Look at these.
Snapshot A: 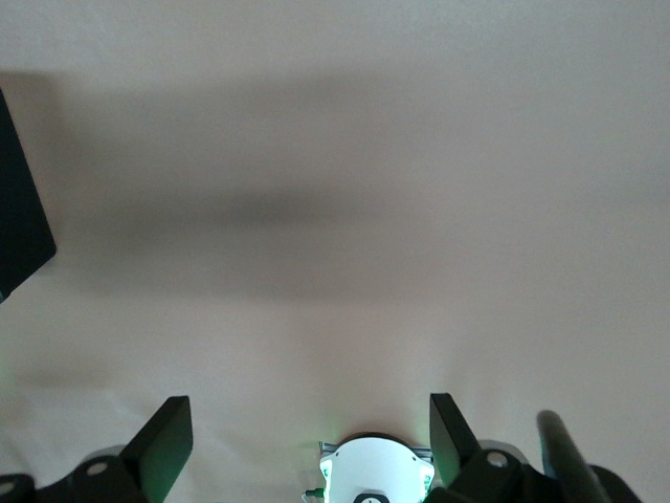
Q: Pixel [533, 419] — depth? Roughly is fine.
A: 0.59 metres
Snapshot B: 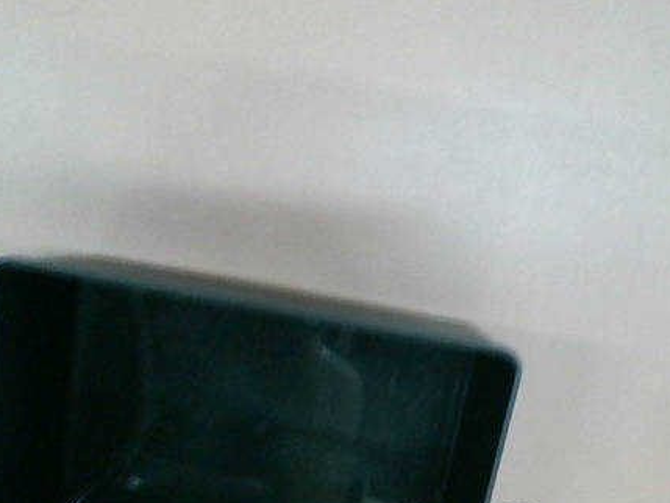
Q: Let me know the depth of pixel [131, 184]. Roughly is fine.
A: 0.46 metres
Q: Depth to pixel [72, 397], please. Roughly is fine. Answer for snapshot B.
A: 0.48 metres
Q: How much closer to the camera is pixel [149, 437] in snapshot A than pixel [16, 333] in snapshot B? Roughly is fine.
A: 0.28 metres
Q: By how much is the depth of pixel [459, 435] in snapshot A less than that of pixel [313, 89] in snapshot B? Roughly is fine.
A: 0.32 metres
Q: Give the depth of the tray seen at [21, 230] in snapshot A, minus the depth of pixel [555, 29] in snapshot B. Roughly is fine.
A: 0.06 metres
